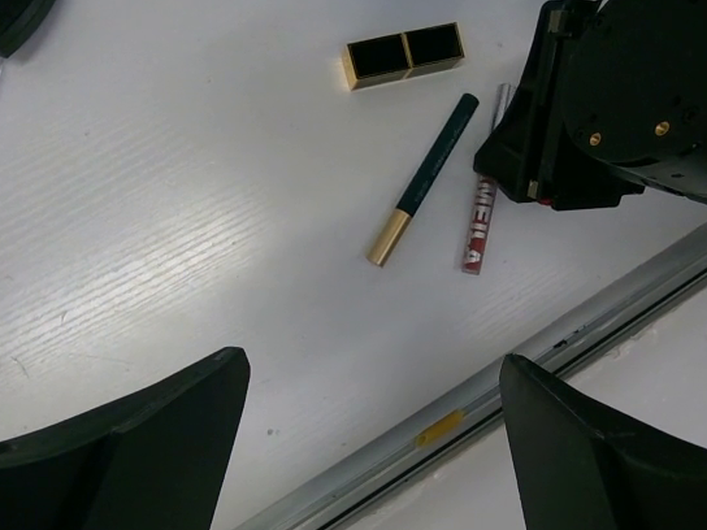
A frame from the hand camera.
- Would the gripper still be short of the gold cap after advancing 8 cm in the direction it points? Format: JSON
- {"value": true}
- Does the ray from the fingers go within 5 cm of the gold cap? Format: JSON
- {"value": false}
